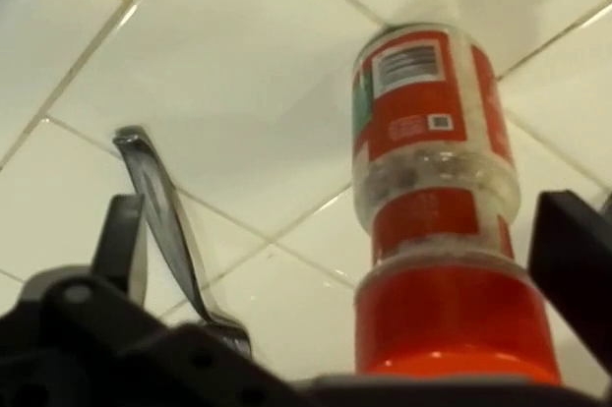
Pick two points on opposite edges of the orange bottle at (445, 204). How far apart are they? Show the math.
Physical span ≈ 4.2 cm
Endpoints: (355, 205), (520, 204)
Span in pixels = √((520 − 355)² + (205 − 204)²) = 165 px
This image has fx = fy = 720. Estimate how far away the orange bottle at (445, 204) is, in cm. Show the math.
Depth = focal length × physical span ÷ span in pixels = 720 × 4.2 ÷ 165 = 18.3 cm
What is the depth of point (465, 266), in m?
0.159
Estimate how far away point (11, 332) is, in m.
0.111
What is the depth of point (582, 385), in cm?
38.4
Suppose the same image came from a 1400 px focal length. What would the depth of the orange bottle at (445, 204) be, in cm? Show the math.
Depth = focal length × physical span ÷ span in pixels = 1400 × 4.2 ÷ 165 = 35.6 cm
